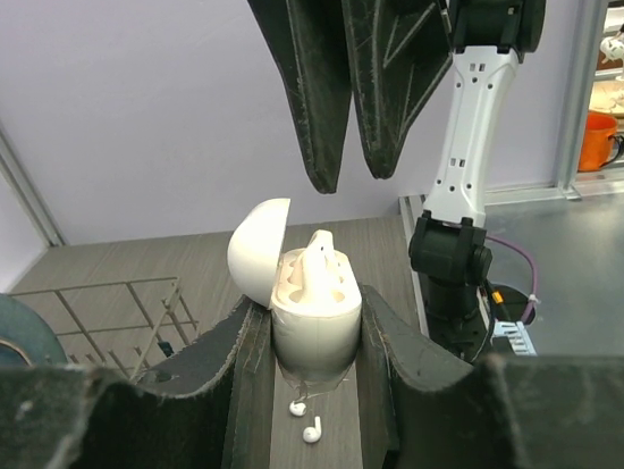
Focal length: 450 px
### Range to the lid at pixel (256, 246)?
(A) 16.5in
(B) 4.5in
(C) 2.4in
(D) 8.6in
(B)

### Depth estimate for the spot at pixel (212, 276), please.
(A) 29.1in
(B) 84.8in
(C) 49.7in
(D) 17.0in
(A)

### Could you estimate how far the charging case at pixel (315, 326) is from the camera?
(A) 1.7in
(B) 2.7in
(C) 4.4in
(C)

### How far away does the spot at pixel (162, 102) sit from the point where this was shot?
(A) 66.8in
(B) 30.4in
(B)

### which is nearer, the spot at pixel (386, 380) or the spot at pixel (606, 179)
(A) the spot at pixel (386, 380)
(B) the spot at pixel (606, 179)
(A)

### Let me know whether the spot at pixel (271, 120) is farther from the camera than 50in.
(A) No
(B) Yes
(A)

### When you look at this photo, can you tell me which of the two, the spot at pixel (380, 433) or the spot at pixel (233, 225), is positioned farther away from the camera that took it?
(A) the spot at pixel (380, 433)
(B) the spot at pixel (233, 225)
(B)

